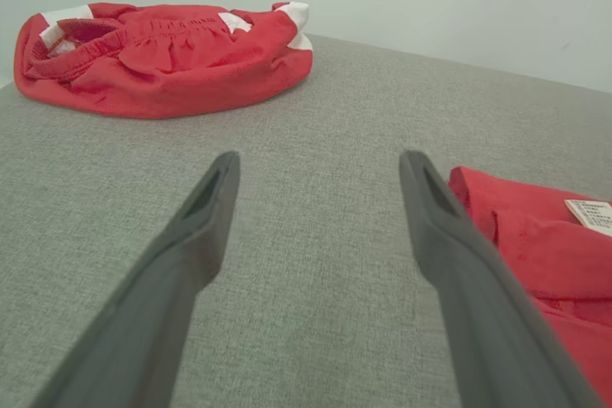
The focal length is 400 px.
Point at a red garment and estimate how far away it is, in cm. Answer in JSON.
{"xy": [166, 60], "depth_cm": 28.5}
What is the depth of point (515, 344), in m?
0.06
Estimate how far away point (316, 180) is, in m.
0.25
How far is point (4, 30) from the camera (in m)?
0.71
